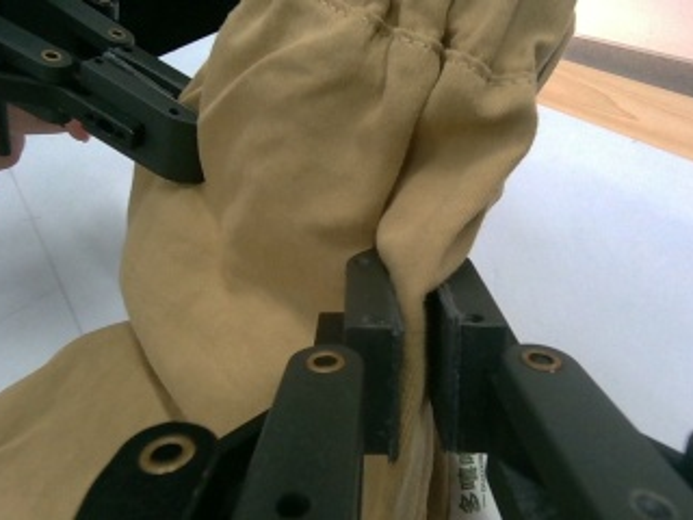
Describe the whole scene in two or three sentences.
A black gripper in the foreground pinches a fold of tan fabric with a gathered, stitched edge near the top. Another black gripper reaches in from the upper left and touches the same fabric, with part of a hand visible at the left edge. The fabric is above a pale surface, with a strip of wood tone at the upper right.
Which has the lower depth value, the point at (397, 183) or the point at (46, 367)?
The point at (397, 183)
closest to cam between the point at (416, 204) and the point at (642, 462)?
The point at (642, 462)
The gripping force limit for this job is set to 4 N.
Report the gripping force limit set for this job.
4 N
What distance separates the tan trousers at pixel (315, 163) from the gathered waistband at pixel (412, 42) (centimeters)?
About 2.9 cm
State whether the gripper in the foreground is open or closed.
Closed on the fabric
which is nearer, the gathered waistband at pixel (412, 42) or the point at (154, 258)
The gathered waistband at pixel (412, 42)
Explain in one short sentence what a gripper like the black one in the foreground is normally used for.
It is used to grasp, hold and move objects.
